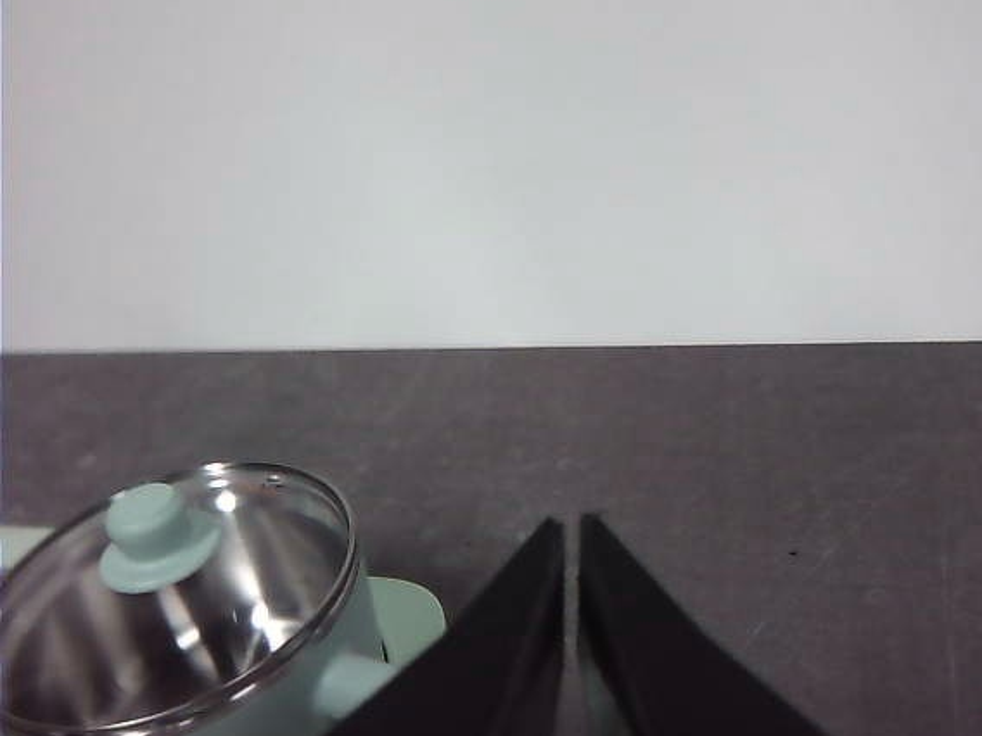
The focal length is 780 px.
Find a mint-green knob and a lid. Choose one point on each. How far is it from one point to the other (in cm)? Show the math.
Mint-green knob: at (163, 539), depth ≈ 32.5 cm
Lid: at (178, 643), depth ≈ 37.4 cm
Offset across the image ≈ 6.4 cm
Depth offset = 37.4 − 32.5 = 4.9 cm
Distance = √(offset across the image² + depth offset²) = √(6.4² + 4.9²) = 8.1 cm
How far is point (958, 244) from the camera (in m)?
0.712
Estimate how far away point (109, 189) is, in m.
0.798
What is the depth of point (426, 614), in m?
0.438
